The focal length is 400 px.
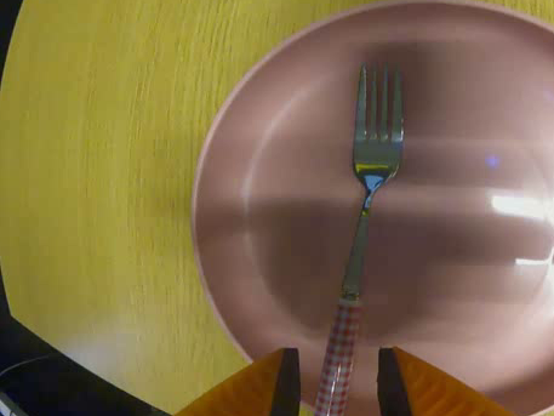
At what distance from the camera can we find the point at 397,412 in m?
0.095

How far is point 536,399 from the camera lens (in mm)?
128

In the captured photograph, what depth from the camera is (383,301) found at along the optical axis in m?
0.180

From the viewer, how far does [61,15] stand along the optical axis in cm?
29.7

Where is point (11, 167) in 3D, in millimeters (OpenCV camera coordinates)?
(-284, -46, 351)

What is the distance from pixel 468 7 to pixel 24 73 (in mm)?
405

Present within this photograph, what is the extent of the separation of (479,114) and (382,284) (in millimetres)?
99

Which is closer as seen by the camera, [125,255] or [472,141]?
[472,141]

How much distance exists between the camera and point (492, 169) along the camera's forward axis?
149 millimetres

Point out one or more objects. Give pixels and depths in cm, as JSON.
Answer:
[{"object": "round wooden table", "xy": [136, 55], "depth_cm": 24.8}]

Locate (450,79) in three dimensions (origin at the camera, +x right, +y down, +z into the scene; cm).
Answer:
(7.3, -6.4, 15.1)

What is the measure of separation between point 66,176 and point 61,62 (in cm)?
11.7

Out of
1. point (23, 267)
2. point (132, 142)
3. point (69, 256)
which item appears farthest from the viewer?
point (23, 267)

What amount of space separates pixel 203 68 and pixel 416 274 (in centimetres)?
17.7

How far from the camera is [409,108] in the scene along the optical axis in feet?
0.532

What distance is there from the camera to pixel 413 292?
0.173m

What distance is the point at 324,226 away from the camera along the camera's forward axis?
18.8 centimetres

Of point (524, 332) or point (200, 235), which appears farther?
point (200, 235)
